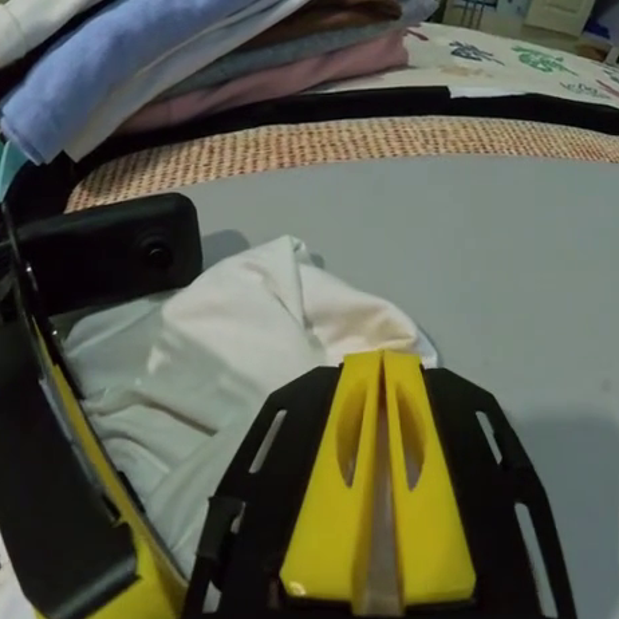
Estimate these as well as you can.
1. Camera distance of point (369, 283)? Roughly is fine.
Roughly 35 centimeters.
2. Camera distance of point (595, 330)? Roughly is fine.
Roughly 31 centimeters.
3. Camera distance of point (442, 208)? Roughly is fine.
Roughly 41 centimeters.
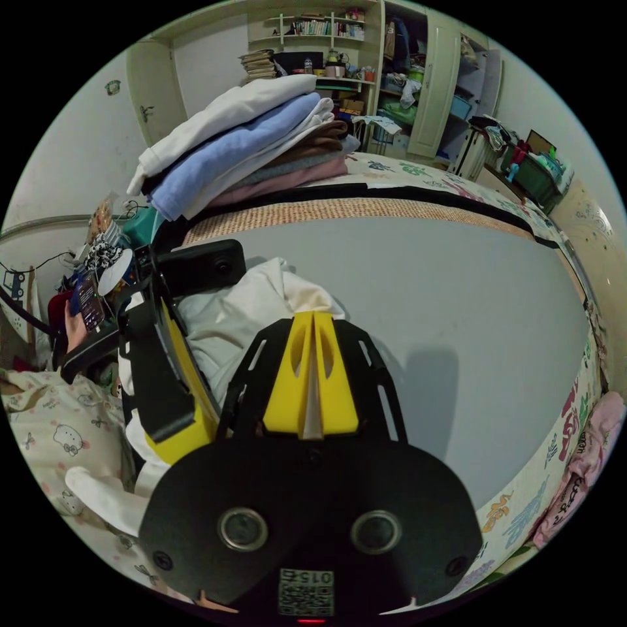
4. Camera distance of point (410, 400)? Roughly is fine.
Roughly 25 centimeters.
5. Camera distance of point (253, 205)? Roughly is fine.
Roughly 50 centimeters.
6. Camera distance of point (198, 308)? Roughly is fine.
Roughly 31 centimeters.
